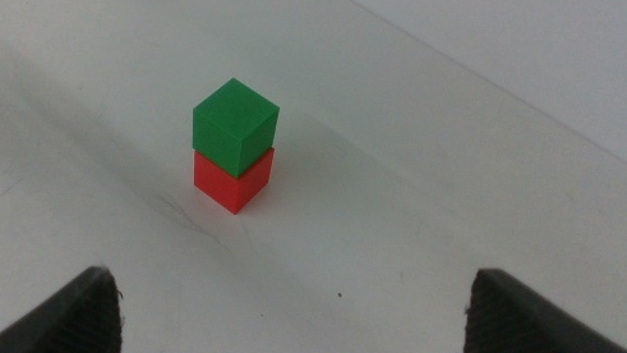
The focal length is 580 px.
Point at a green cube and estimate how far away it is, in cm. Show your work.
Location: (235, 114)
Endpoints: (210, 159), (256, 94)
Apparent span = √((256 - 210)² + (159 - 94)²) = 80 px
Physical span ≈ 6.6 cm
Depth = focal length · physical span / apparent span = 580 · 6.6 / 80 = 47.9 cm
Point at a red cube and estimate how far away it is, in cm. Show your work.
Location: (233, 191)
Endpoints: (194, 183), (268, 180)
Apparent span = √((268 - 194)² + (183 - 180)²) = 74 px
Physical span ≈ 6.9 cm
Depth = focal length · physical span / apparent span = 580 · 6.9 / 74 = 54.1 cm
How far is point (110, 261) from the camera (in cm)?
49.1
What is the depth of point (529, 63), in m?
0.645
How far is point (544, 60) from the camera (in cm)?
63.1
